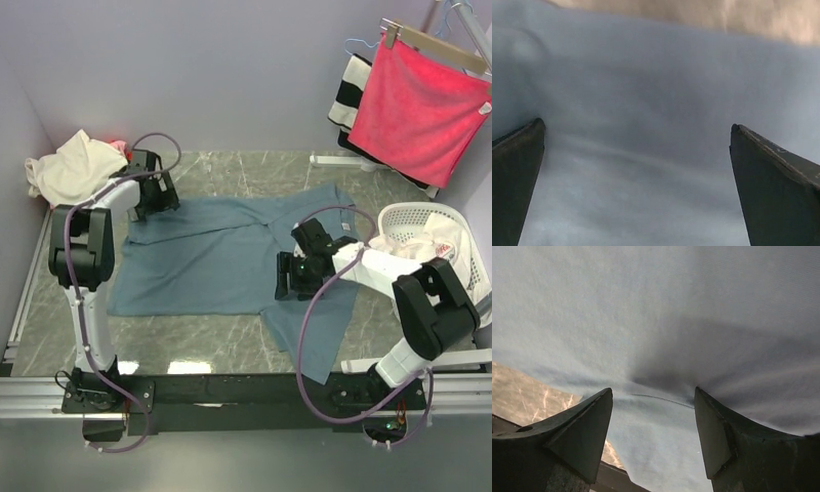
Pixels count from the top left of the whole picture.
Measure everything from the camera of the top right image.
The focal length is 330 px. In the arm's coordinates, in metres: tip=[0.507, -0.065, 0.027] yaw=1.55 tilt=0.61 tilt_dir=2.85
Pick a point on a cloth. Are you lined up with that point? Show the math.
Cloth: pixel (658, 139)
Spot straight below the gripper: (632, 120)
Gap right in the image ~ 0.014 m
Gap up in the image ~ -0.012 m
Image right, in the arm's axes = (cos(yaw), sin(yaw)) = (cos(1.55), sin(1.55)) = (0.021, 1.000)
Image up, in the arm's axes = (-sin(yaw), cos(yaw)) = (-1.000, 0.021)
Move = gap right * image right + gap up * image up = 0.014 * (0.021, 1.000) + (-0.012) * (-1.000, 0.021) = (0.012, 0.014) m
New position = tip + move = (0.507, -0.065) + (0.012, 0.014) = (0.519, -0.051) m
Length of the move = sqrt(0.012**2 + 0.014**2) = 0.018 m
Lined up (within 0.02 m)? 0.018 < 0.02, so yes
